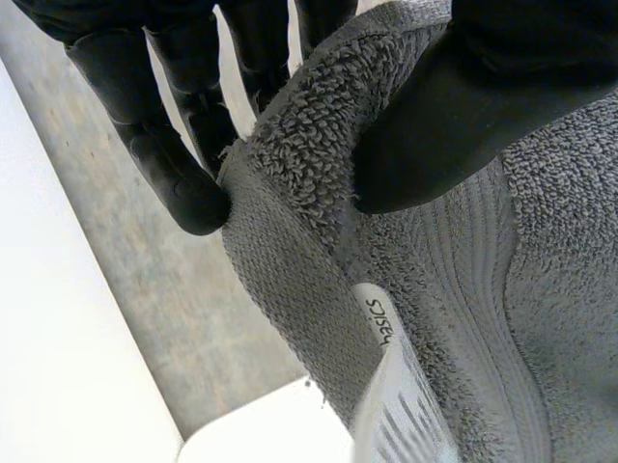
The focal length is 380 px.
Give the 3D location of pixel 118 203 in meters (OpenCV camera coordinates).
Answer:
(-0.342, -0.057, 0.673)

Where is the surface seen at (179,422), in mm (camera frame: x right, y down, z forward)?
(-239, 345, 687)

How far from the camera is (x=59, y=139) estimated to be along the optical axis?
2.154 ft

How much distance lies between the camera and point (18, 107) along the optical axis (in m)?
0.634

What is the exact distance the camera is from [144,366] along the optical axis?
0.669 m

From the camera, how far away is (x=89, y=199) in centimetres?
66.6

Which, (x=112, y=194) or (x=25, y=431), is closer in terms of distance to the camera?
(x=25, y=431)

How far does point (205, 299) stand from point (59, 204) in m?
0.289

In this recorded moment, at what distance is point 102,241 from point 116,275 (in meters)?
0.065

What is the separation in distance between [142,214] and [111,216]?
53mm

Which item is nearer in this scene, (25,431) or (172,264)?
(25,431)

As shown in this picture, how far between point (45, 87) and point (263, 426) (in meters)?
0.685

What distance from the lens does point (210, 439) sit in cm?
63.3

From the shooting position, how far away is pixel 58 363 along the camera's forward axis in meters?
0.475

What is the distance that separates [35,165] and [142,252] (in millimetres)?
215

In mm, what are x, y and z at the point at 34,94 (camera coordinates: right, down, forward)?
(-476, -244, 649)

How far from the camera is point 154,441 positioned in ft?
1.938

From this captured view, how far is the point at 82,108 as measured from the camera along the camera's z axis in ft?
2.168

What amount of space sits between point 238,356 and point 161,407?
6.08 inches

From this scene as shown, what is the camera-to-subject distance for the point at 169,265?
686mm
